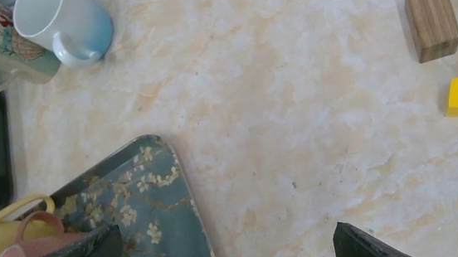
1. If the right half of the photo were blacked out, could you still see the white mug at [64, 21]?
Yes.
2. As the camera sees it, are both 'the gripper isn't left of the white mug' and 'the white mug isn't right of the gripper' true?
Yes.
